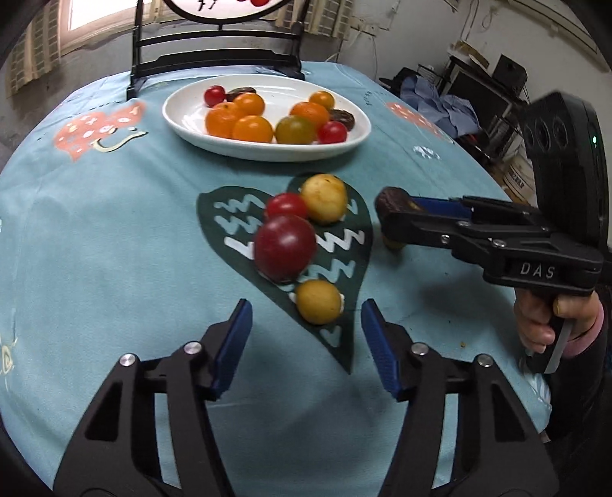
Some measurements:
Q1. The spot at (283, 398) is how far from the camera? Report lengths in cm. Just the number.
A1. 10

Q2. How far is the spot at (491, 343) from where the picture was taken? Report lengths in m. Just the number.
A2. 0.15

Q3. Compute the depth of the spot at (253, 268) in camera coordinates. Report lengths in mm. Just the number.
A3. 150

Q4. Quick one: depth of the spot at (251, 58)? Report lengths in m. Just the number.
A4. 0.38

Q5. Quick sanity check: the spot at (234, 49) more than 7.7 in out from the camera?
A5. yep

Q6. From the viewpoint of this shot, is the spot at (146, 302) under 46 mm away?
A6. nope

